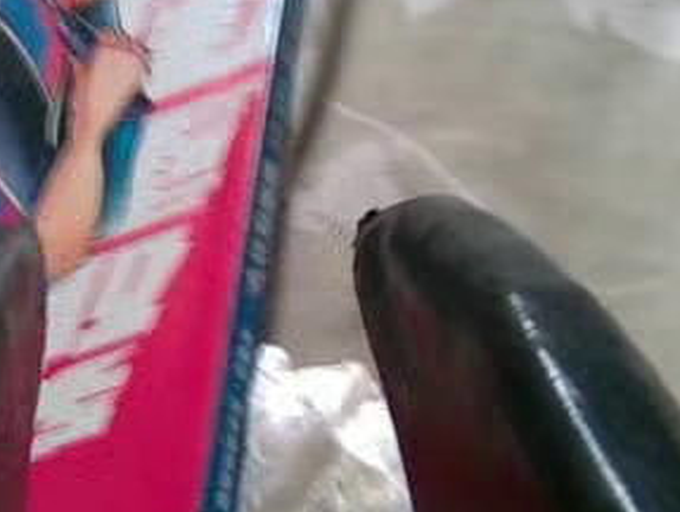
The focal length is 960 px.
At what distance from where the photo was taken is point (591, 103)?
0.206 meters

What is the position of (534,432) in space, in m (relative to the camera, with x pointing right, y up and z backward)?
(0.013, -0.012, -0.067)

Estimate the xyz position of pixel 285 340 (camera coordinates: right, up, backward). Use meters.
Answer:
(-0.011, -0.016, -0.174)

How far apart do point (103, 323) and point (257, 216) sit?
35mm

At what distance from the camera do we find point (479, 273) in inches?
3.17

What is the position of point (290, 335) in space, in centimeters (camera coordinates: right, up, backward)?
(-1.0, -1.5, -17.4)

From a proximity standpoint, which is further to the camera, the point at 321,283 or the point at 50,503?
the point at 321,283

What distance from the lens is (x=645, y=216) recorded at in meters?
0.190

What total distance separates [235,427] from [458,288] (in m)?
0.082

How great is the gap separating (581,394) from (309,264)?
119mm

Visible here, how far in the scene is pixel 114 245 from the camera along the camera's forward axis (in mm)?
175

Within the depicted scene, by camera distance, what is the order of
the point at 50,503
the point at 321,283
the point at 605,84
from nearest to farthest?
the point at 50,503, the point at 321,283, the point at 605,84

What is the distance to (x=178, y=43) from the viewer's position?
20.2 cm

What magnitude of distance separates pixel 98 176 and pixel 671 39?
0.408 ft

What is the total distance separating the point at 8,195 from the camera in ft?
0.603

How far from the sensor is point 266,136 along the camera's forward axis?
18.6cm

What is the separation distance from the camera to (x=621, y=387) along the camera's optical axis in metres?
0.068

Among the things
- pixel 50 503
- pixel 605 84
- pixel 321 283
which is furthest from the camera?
pixel 605 84

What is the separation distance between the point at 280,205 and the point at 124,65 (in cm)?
4.7

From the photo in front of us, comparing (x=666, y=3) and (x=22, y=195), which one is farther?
(x=666, y=3)

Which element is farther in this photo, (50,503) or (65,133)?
(65,133)

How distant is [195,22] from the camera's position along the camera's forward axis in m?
0.205

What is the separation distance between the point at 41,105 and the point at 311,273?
0.228 feet
